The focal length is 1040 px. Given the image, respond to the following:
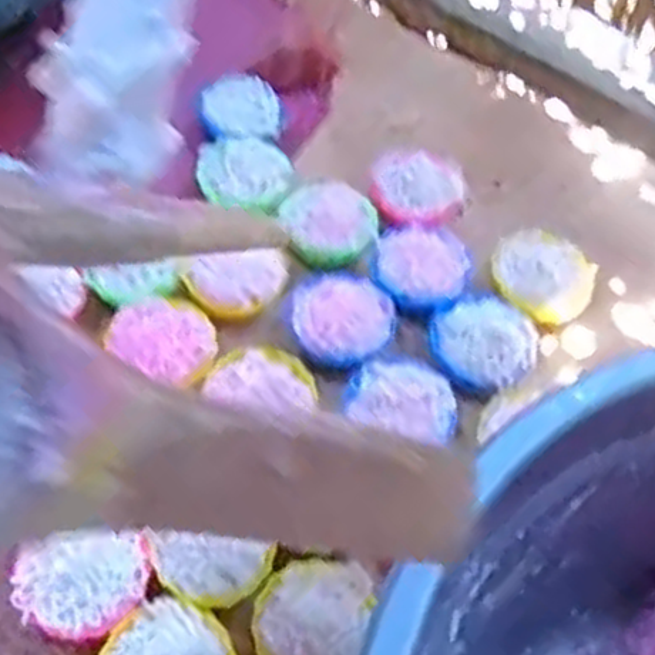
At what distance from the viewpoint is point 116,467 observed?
0.680 ft

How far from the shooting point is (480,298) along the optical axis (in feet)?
2.029

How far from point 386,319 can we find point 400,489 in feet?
1.212

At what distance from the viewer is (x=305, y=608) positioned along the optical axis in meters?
0.506

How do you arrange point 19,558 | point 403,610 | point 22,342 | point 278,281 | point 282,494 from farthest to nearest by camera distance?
1. point 278,281
2. point 19,558
3. point 403,610
4. point 282,494
5. point 22,342

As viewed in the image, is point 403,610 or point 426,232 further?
point 426,232

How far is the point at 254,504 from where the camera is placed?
223 millimetres

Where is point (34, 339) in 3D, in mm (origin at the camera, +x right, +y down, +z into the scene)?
(-54, 2, 192)

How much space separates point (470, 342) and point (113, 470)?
0.413 m

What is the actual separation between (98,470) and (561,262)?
0.473 metres

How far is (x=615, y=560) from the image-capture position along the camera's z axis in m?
0.510

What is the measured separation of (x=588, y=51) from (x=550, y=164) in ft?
0.583

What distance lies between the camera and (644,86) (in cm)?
86.0

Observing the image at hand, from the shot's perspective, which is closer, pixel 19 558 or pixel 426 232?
pixel 19 558

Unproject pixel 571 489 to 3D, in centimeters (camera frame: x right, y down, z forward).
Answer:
(10.0, 6.5, 44.6)

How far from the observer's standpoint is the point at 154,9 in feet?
0.948

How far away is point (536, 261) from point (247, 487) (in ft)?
1.443

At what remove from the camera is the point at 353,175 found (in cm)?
73.8

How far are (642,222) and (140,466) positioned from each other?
582 millimetres

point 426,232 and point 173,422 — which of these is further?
point 426,232

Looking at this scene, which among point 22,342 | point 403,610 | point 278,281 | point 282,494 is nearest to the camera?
point 22,342

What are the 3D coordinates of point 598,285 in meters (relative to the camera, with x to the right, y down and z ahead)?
(0.170, -0.028, 0.664)

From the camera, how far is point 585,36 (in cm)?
87.7
